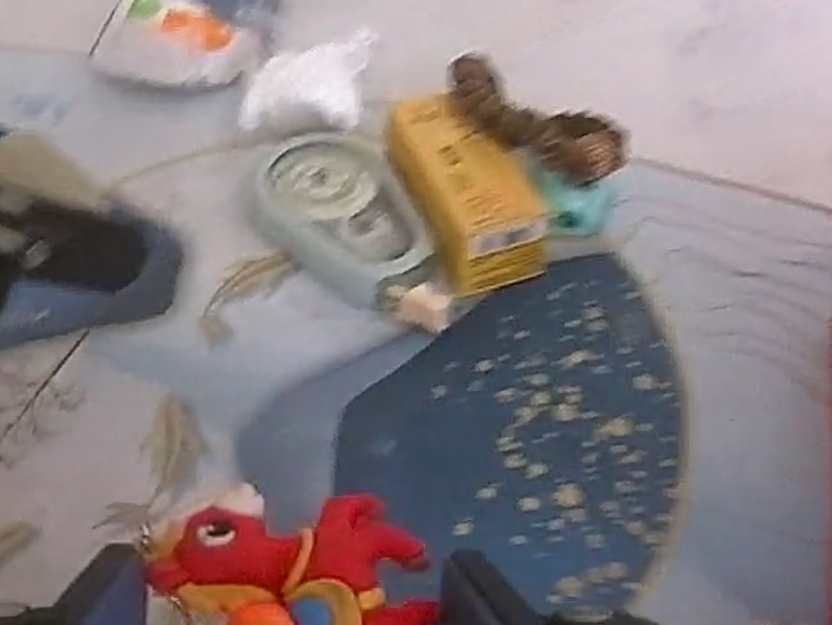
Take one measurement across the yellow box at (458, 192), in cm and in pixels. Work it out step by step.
Real span ~ 3.7 cm
Edges: (421, 211), (520, 163)
Span in pixels = sqrt((520 - 421)**2 + (211 - 163)**2) = 110 px
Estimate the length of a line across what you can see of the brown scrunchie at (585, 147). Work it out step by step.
Real span ~ 6.6 cm
Edges: (449, 79), (620, 166)
Span in pixels = sqrt((620 - 449)**2 + (166 - 79)**2) = 192 px
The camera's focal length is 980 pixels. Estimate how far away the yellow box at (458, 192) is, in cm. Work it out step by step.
Distance from the camera = focal length * real span / span in pixels = 980 * 3.7 / 110 = 33.0 cm
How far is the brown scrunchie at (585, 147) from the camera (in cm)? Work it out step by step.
Distance from the camera = focal length * real span / span in pixels = 980 * 6.6 / 192 = 33.7 cm
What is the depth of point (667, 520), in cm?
26.1
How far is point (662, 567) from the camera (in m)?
0.251
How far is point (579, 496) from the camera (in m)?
0.269
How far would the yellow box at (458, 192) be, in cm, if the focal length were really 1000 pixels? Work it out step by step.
Distance from the camera = focal length * real span / span in pixels = 1000 * 3.7 / 110 = 33.6 cm
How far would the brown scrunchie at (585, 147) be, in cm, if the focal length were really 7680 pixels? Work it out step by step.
Distance from the camera = focal length * real span / span in pixels = 7680 * 6.6 / 192 = 264.0 cm
